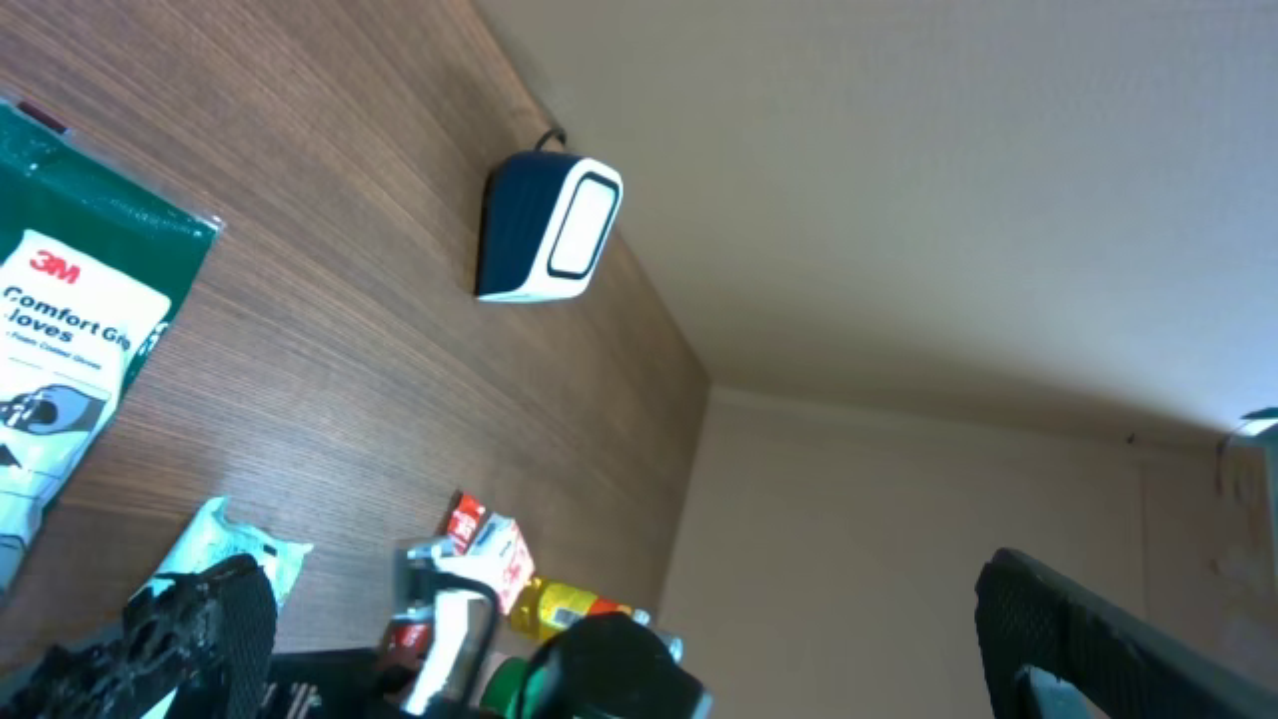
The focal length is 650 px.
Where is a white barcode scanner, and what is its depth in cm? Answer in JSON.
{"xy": [552, 192], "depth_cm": 46.4}
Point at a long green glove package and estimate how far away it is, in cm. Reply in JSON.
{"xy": [104, 248], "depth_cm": 26.4}
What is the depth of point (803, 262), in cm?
69.1
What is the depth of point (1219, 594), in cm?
81.6
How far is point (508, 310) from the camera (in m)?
0.558
